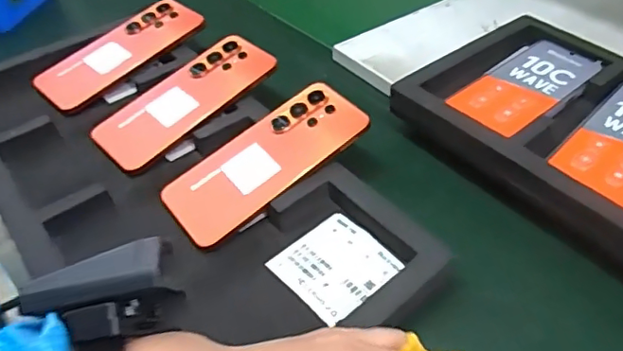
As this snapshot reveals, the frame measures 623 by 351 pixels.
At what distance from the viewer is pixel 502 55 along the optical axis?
1.801 feet

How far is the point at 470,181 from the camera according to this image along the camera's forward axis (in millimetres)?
474

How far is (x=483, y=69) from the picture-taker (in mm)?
534

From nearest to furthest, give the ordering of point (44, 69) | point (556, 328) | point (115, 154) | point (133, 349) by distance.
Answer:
point (133, 349), point (556, 328), point (115, 154), point (44, 69)

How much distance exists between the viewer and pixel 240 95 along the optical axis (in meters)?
0.53

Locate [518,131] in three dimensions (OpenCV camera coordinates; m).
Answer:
(0.175, -0.037, 0.445)

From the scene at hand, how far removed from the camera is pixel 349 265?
411 millimetres

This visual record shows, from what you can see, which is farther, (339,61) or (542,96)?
(339,61)

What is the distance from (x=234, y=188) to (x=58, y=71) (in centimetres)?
27.3

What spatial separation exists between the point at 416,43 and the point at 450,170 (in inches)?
7.59

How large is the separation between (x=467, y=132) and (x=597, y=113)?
0.424 feet

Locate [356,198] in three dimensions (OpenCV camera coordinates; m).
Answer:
(0.036, 0.018, 0.438)

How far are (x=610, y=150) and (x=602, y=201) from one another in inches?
2.72

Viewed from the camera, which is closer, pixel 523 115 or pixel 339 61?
pixel 523 115

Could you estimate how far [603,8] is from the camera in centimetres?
66.8

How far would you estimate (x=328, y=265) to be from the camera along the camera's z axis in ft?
1.36

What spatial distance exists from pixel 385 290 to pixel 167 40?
0.38 m

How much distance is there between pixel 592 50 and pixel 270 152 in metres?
0.35

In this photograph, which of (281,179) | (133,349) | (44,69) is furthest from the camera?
(44,69)

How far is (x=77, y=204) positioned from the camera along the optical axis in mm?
456

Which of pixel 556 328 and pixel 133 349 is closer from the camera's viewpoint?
pixel 133 349

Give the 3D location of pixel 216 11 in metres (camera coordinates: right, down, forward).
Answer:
(-0.135, -0.236, 0.798)

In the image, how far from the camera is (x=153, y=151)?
50.3 centimetres
